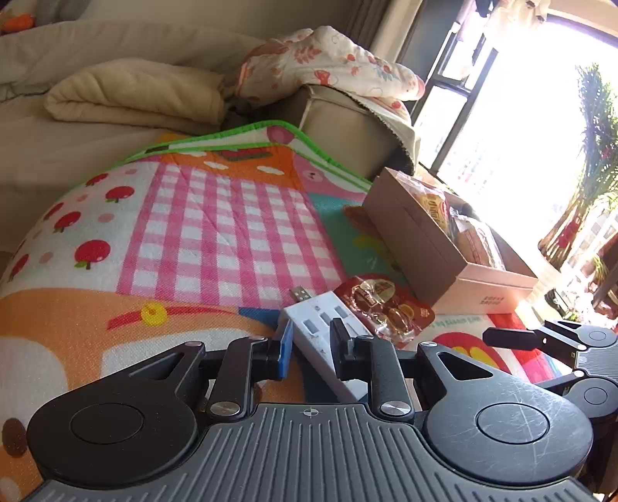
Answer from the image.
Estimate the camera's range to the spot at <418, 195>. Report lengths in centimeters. 32.8 cm
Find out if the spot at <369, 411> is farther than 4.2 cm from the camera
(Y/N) Y
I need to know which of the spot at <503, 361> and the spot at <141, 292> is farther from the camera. the spot at <503, 361>
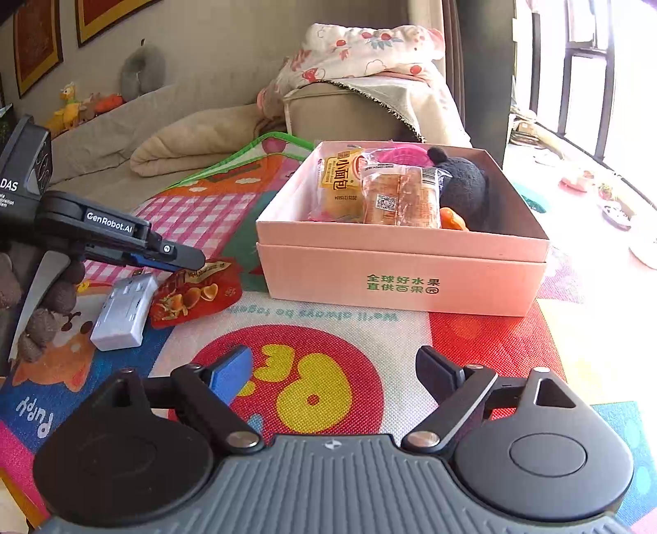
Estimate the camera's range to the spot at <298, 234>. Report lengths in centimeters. 19.2 cm
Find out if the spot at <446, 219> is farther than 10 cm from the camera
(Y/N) Y
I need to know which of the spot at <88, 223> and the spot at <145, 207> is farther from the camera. the spot at <145, 207>
